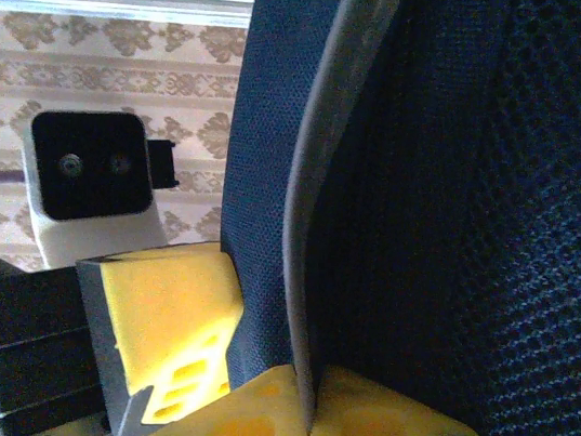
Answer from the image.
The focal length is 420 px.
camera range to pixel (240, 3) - 59.2 centimeters
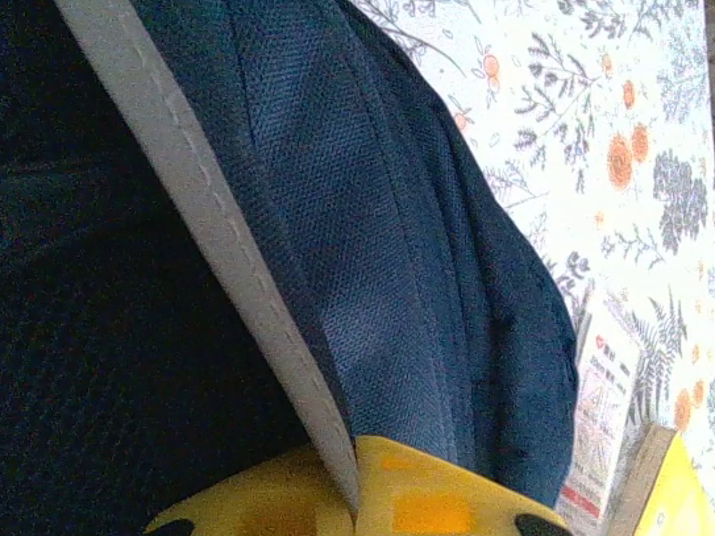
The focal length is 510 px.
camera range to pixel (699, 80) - 48.2 centimeters
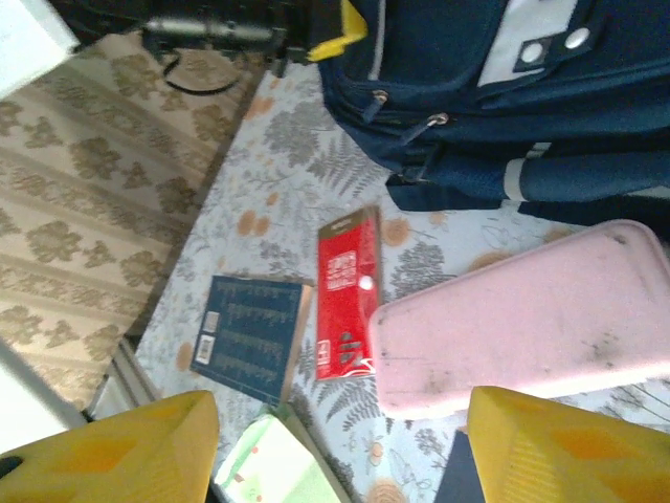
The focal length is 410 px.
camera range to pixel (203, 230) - 64.6 centimeters
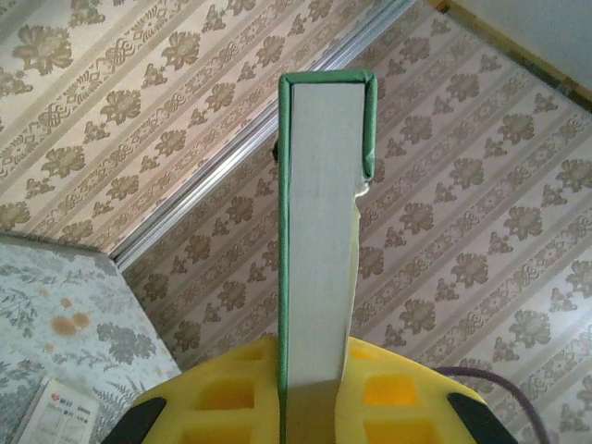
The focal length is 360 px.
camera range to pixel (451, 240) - 71.3 centimeters
